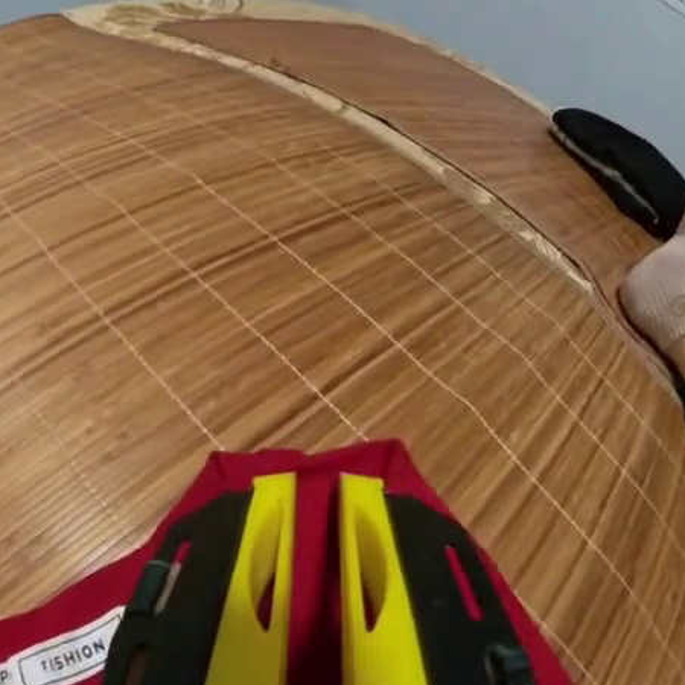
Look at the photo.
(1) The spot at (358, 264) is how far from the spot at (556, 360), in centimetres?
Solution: 15.7
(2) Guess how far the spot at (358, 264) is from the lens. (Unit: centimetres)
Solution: 29.9
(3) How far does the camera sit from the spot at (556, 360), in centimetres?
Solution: 30.2
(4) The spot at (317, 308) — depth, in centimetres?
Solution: 26.0
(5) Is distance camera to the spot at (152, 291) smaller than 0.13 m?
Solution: nope
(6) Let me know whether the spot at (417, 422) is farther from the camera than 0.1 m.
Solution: yep
